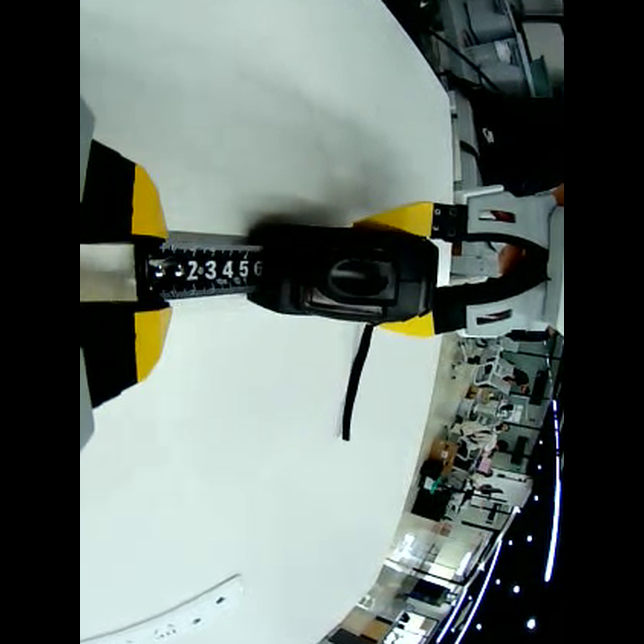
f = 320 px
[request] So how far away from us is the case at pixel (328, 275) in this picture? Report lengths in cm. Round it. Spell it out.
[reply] Fourteen centimetres.
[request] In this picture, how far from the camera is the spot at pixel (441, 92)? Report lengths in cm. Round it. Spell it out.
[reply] Thirty-nine centimetres.
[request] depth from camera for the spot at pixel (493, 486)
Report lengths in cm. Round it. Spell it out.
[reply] Four hundred eighty-three centimetres.
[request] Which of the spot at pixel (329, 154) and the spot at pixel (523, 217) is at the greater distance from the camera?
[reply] The spot at pixel (329, 154).
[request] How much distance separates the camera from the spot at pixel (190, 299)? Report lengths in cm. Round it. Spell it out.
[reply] Fourteen centimetres.
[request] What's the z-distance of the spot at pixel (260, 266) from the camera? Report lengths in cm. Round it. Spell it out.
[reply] Sixteen centimetres.
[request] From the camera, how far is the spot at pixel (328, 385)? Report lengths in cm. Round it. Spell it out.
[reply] Twenty-six centimetres.
